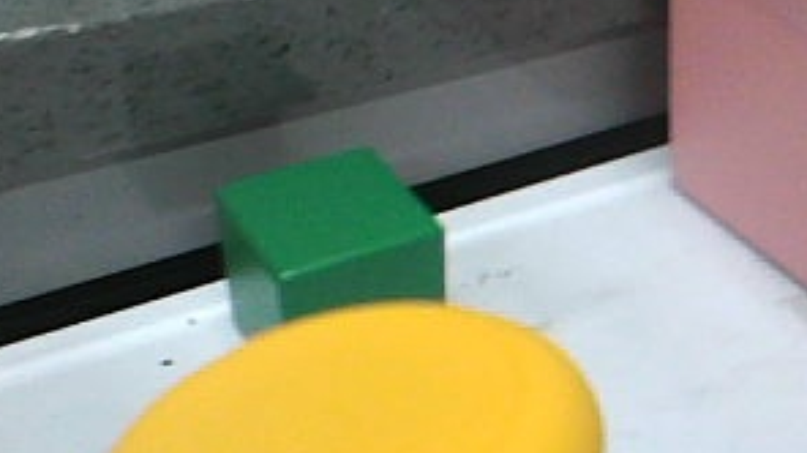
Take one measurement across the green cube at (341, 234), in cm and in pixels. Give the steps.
True size: about 5.9 cm
Opposite edges: (225, 255), (432, 218)
Size in the image = sqrt((432 - 225)^2 + (255 - 218)^2) = 210 px
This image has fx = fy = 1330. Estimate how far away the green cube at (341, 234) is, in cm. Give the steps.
Distance = focal length * true size / size in the image = 1330 * 5.9 / 210 = 37.4 cm
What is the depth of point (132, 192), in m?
0.39
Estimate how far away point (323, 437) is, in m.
0.10
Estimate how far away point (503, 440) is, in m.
0.09
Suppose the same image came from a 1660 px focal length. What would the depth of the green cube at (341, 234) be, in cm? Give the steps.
Distance = focal length * true size / size in the image = 1660 * 5.9 / 210 = 46.6 cm
